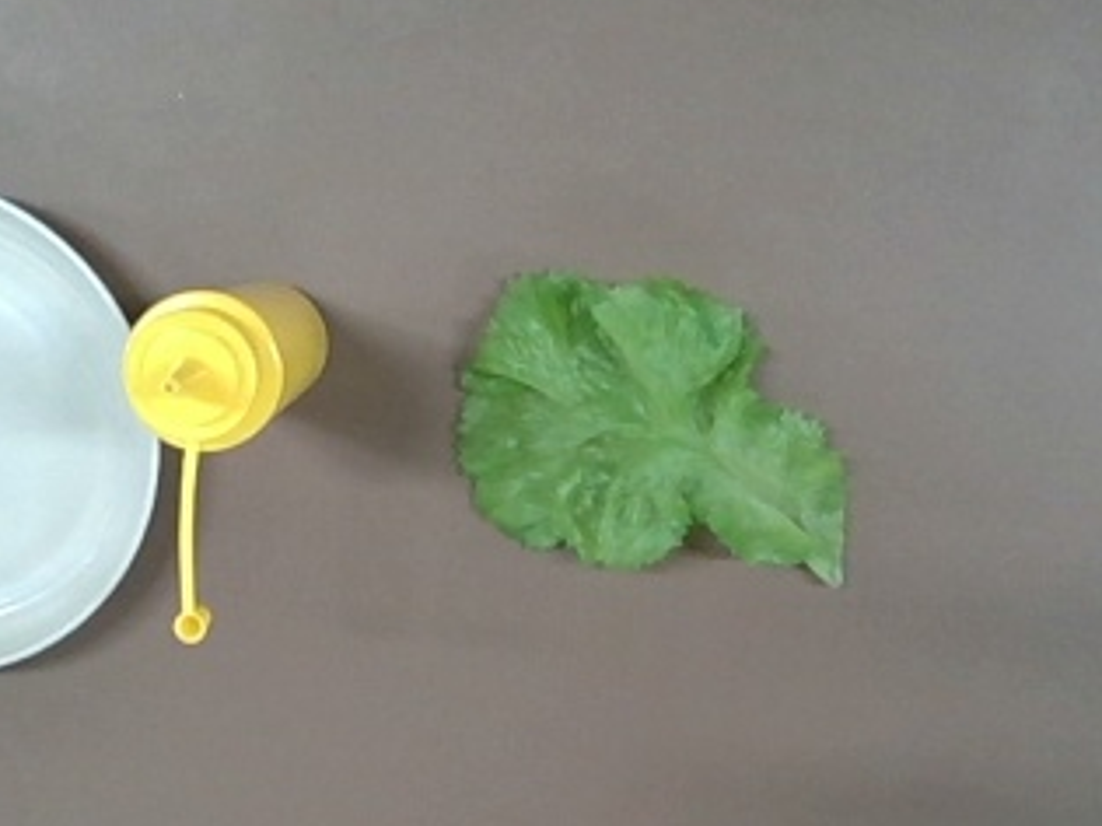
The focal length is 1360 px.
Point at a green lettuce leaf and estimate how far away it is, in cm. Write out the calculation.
Position in the image: (617, 428)
Edge pixels: (461, 412), (827, 437)
Span in pixels = √((827 − 461)² + (437 − 412)²) = 367 px
True span ≈ 14.3 cm
Depth = focal length × true span / span in pixels = 1360 × 14.3 / 367 = 53.0 cm
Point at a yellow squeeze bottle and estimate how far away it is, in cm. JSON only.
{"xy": [211, 358], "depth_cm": 38.8}
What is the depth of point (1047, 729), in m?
0.555
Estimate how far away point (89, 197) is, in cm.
52.8
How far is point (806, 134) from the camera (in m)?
0.508
